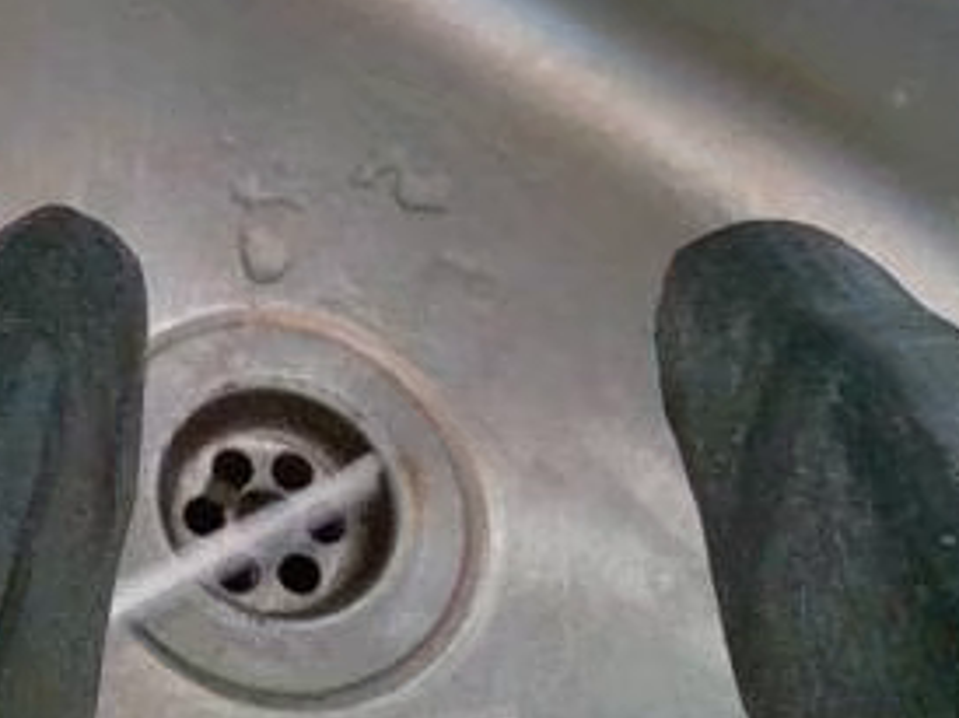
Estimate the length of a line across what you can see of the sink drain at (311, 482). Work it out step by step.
Real span ≈ 8.4 cm
Endpoints: (286, 703), (330, 324)
Span in pixels = sqrt((330 - 286)^2 + (703 - 324)^2) = 382 px
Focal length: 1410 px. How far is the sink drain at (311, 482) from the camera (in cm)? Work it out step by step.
Depth = focal length * real span / span in pixels = 1410 * 8.4 / 382 = 31.0 cm
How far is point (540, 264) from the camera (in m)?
0.34
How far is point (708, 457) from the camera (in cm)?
9.0
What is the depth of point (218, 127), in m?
0.34
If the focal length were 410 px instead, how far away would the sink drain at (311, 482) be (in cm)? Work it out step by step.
Depth = focal length * real span / span in pixels = 410 * 8.4 / 382 = 9.0 cm
